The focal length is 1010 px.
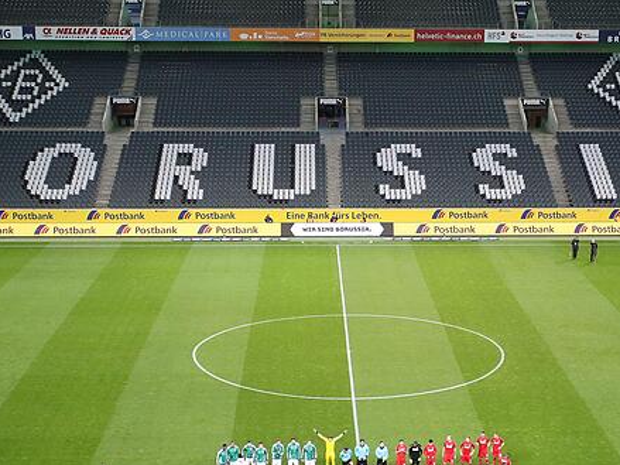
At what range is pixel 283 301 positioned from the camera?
1660 inches

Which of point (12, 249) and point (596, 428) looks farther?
point (12, 249)

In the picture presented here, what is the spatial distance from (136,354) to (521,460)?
1475 cm

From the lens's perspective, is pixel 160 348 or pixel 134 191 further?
pixel 134 191

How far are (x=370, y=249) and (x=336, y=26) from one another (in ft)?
68.1

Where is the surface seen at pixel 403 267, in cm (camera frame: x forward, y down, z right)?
(4825, 169, 447)

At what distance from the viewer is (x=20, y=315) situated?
40.1 meters

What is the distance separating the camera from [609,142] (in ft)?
205

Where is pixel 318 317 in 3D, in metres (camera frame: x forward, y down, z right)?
(40.06, 3.37, 0.34)

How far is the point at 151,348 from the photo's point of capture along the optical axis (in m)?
36.3

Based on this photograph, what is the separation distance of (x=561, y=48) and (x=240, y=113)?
2232 centimetres

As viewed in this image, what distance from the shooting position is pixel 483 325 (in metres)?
38.7

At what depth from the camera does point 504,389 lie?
32077mm

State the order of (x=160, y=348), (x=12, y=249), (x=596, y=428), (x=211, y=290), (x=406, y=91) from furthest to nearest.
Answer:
(x=406, y=91)
(x=12, y=249)
(x=211, y=290)
(x=160, y=348)
(x=596, y=428)

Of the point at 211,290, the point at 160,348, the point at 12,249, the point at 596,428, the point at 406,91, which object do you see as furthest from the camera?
the point at 406,91

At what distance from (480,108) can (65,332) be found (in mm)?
35536

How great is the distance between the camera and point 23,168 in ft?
196

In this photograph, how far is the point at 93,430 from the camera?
29.0 m

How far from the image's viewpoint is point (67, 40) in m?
64.6

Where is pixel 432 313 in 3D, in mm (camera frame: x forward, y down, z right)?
(40642, 3253, 4966)

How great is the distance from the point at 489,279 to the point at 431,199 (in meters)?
12.8

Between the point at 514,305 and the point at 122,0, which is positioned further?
the point at 122,0

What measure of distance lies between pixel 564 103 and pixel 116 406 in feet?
142
